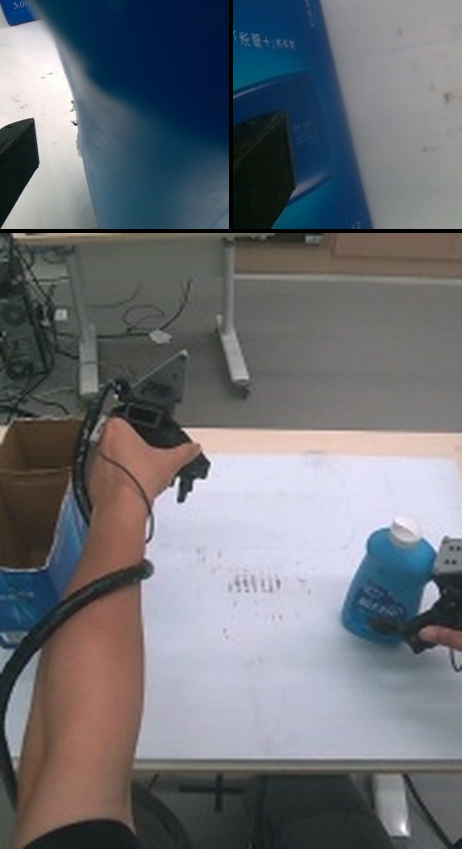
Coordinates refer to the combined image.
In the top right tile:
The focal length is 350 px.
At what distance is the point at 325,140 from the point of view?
229 mm

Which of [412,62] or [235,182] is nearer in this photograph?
[235,182]

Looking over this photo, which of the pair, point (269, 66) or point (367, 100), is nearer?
point (269, 66)

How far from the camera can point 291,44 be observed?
0.209 meters

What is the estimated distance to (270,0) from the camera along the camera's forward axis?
196mm

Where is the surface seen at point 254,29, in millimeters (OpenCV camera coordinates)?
(-43, -41, 177)

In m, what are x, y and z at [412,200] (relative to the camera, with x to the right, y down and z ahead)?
(0.051, 0.066, 0.266)

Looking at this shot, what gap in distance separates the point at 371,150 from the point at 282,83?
103 mm

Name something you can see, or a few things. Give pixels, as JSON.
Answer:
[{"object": "box", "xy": [266, 108]}]

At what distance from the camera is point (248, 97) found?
0.163 meters

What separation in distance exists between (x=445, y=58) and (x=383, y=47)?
4.5cm

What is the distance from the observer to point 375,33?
253mm

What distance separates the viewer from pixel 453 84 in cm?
24.1

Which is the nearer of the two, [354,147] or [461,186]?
[461,186]

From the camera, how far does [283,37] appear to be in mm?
202

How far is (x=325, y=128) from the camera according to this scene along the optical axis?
0.760 ft

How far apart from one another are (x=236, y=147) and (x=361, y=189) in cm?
20.0

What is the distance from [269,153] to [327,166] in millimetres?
138
